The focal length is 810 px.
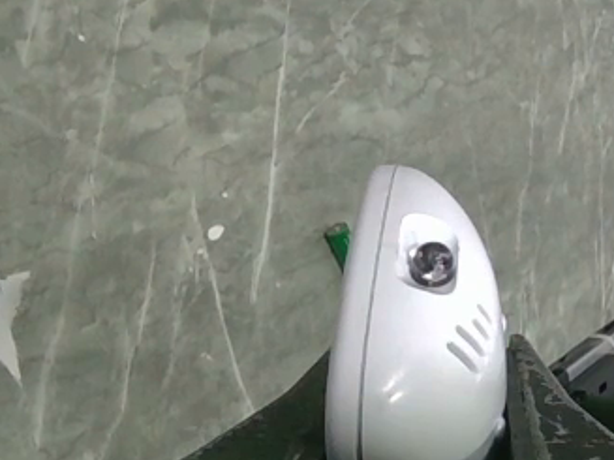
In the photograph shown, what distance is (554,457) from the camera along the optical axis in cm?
8.5

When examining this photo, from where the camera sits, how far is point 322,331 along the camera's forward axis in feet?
1.18

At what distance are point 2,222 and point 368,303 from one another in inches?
7.48

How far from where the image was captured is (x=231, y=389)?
0.32 m

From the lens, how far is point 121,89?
0.29m

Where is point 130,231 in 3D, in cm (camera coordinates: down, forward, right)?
(0.1, 29.3, -5.8)

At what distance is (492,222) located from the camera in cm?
48.0

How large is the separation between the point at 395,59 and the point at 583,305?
26.4 cm

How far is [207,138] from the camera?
0.32m

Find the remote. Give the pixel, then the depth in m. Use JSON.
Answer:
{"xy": [417, 288], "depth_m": 0.098}

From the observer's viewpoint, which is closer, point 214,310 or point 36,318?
point 36,318

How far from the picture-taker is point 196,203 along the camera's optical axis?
31.5 centimetres

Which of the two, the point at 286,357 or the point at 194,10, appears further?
the point at 286,357

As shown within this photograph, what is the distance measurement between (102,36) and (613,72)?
485 millimetres

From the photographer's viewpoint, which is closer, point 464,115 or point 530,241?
point 464,115

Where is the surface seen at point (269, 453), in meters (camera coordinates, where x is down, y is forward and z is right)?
(0.025, 0.091, -0.004)

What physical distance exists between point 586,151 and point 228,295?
0.37 meters

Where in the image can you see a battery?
(337, 241)

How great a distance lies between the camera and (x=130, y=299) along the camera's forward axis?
0.956ft
